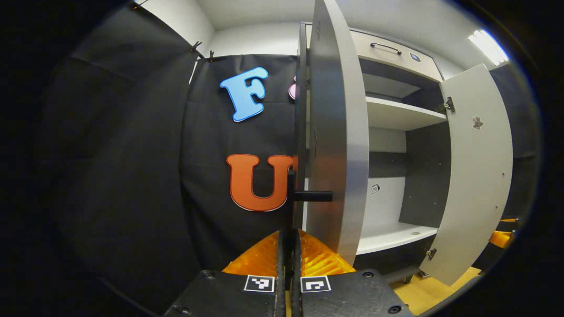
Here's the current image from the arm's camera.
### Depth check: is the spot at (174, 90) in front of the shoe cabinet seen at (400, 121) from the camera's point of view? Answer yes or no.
no

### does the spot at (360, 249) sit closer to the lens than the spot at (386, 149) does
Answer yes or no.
yes

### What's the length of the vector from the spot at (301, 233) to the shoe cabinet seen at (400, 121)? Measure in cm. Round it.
54 centimeters

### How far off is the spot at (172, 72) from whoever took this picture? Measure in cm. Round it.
52 centimeters

